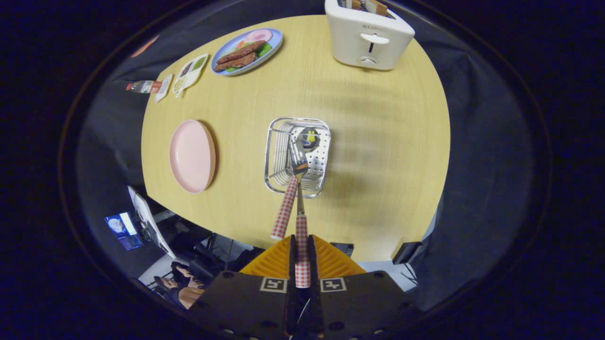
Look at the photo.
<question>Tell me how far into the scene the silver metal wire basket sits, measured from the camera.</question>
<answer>~27 cm.</answer>
